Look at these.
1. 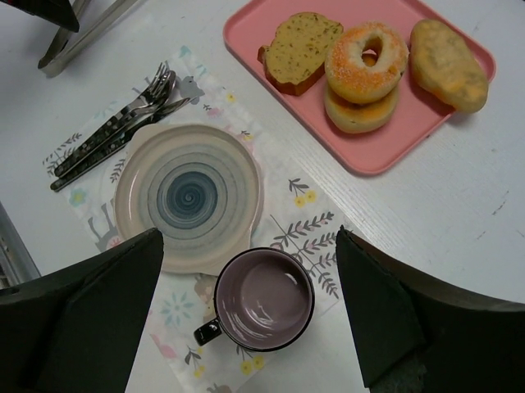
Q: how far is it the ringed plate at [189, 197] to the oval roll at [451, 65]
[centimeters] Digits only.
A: 33.6
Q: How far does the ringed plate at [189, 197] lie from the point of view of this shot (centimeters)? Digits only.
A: 39.7
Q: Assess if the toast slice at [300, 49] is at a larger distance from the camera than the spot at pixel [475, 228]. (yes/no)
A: Yes
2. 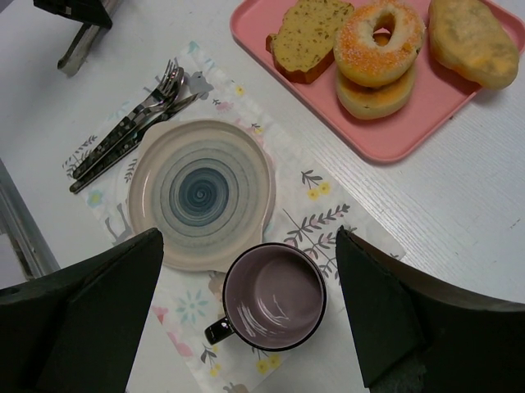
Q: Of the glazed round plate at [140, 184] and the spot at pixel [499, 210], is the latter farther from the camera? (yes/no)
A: No
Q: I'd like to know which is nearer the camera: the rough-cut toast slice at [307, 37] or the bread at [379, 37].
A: bread
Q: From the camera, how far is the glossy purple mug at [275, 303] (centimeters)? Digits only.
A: 34.3
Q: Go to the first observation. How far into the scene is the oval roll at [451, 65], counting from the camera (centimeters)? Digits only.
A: 35.1
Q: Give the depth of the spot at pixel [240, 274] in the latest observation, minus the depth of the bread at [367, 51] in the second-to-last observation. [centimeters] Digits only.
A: -6.5
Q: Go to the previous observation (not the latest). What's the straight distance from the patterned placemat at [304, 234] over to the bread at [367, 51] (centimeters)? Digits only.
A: 22.3
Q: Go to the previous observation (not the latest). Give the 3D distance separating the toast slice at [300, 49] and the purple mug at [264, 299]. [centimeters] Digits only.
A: 31.0
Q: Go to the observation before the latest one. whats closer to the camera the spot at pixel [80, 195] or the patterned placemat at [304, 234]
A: patterned placemat at [304, 234]
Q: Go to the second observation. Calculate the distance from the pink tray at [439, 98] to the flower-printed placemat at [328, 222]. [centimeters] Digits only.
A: 18.4
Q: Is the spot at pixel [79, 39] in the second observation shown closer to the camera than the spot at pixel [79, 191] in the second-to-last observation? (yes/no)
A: No
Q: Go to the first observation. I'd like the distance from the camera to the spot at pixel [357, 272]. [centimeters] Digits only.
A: 12.1
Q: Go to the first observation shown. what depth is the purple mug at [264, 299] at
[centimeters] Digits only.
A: 35.5
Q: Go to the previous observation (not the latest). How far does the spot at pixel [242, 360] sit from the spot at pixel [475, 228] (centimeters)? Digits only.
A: 29.1
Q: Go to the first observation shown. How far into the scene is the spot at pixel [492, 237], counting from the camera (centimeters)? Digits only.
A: 34.2
